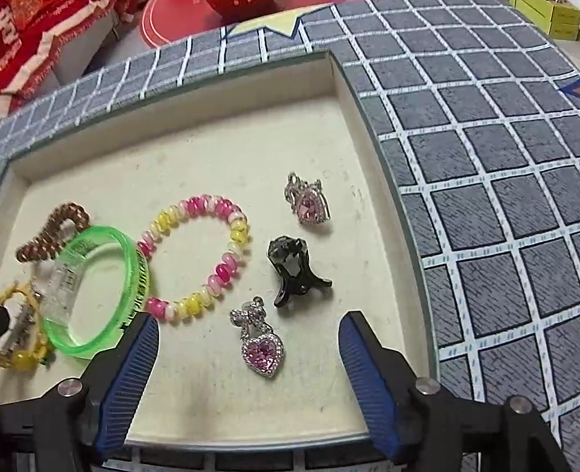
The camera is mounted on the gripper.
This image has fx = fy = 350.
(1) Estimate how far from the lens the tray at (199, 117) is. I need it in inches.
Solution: Approx. 9 inches.
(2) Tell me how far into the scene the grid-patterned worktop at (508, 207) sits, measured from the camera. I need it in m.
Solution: Approx. 0.16 metres.
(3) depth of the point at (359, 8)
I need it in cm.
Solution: Approx. 29 centimetres.
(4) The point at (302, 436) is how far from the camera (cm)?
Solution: Approx. 13 centimetres.
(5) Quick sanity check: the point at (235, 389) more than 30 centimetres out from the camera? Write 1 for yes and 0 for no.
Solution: 0
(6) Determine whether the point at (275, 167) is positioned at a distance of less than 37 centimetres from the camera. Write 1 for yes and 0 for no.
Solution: 1
